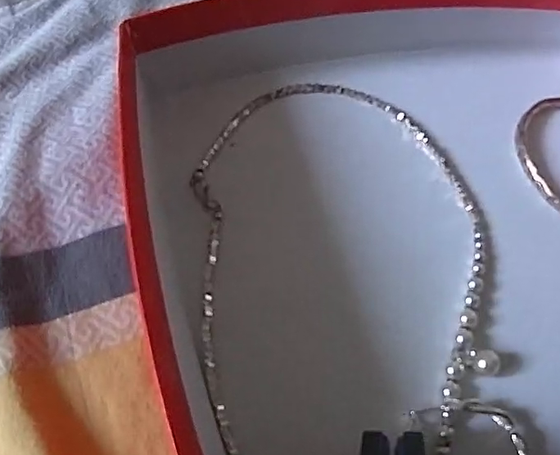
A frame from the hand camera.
Input: i need the depth for the spot at <96, 86>
Round it.
Output: 19 cm
Input: Relative to the spot at <15, 299>, how far back does the spot at <23, 98> sit? Round it.
Output: 5 cm
Input: What is the Euclidean distance between the spot at <96, 86> and the spot at <15, 299>? Round it.
Output: 9 cm
Input: Distance from the spot at <103, 170> to the spot at <14, 401>? Round it.
Output: 8 cm
Input: Distance of the spot at <407, 186> from the lens? Round it.
Output: 16 cm
Input: Which of the spot at <14, 401> and the spot at <103, 170> is at the front, depth-wise?
Output: the spot at <14, 401>
Input: Tell me how far it is between the spot at <23, 98> and the spot at <156, 108>. Round it.
Output: 7 cm
Input: From this vantage point, how far off is the spot at <156, 108>? Round it.
Output: 18 cm
